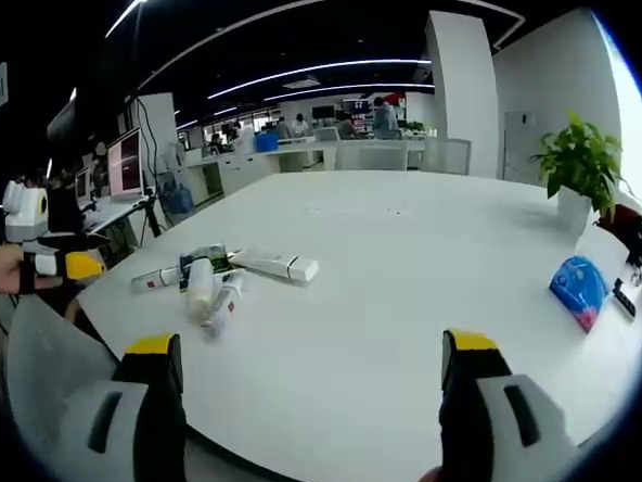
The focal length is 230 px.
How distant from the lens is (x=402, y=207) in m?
0.618

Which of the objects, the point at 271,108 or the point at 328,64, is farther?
the point at 271,108

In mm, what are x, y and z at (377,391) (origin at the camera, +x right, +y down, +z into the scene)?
(60, 154, 192)

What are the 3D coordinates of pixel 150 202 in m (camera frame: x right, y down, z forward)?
(-0.570, -0.125, 0.599)

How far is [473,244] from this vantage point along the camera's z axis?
40.7cm

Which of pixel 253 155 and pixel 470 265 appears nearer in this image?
pixel 470 265

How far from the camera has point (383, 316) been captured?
0.938 ft

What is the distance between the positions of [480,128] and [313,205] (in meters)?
2.457

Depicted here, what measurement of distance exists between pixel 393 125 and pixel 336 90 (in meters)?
2.857

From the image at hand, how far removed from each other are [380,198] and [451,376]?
2.239 feet

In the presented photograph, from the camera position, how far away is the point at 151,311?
12.24 inches

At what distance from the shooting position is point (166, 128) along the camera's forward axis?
11.453 ft

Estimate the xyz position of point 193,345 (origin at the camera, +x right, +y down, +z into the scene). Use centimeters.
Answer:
(-17.3, 14.6, 25.5)

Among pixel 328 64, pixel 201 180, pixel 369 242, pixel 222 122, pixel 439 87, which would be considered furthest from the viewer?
pixel 222 122

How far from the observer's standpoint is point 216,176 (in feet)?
11.847

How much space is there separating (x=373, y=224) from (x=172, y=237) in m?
0.590

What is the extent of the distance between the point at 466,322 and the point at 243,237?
50.7cm

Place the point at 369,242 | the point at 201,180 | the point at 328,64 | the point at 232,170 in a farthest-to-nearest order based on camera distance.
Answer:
the point at 328,64 > the point at 201,180 > the point at 232,170 > the point at 369,242

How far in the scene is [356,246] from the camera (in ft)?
1.496

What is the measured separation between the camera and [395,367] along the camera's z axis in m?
0.215

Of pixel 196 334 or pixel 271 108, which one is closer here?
pixel 196 334

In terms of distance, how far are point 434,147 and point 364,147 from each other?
0.759 m

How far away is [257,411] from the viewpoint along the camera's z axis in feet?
0.583
